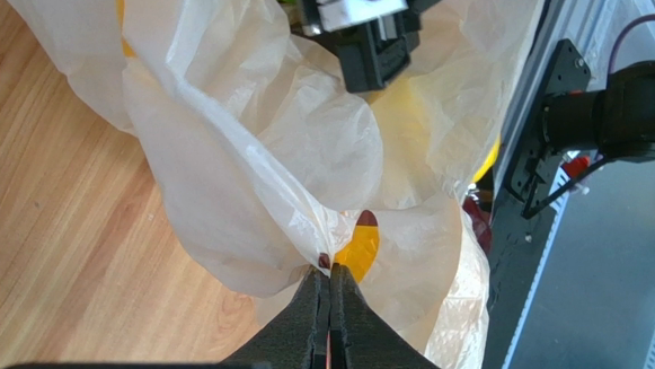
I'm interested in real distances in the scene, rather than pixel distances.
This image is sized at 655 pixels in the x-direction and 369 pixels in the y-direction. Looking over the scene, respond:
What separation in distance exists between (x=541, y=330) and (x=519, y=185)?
7.08 inches

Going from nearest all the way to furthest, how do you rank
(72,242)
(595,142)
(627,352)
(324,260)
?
(324,260), (72,242), (595,142), (627,352)

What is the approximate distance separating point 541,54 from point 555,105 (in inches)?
2.60

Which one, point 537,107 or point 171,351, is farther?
point 537,107

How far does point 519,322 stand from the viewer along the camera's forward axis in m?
0.531

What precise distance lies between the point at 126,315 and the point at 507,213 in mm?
387

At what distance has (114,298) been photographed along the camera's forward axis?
11.89 inches

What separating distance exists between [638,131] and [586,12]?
0.771 ft

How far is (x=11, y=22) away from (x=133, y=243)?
14.1cm

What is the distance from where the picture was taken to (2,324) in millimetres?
269

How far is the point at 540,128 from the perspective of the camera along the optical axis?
53.3cm

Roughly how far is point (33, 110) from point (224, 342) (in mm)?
192

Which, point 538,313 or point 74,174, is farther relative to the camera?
point 538,313

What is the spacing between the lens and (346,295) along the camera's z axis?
4.59 inches

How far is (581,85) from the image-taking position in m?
0.580

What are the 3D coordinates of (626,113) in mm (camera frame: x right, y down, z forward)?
(278, -66, 450)

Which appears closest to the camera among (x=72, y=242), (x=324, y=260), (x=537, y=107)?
(x=324, y=260)

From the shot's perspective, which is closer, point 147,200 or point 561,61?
point 147,200

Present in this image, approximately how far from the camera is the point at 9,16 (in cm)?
27.4

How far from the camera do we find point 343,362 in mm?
78

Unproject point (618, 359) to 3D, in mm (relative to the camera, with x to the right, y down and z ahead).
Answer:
(415, 249, 667)

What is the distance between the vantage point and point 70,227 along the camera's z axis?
289 millimetres

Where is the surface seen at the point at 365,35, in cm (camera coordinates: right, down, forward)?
(1.5, -5.8, 19.5)
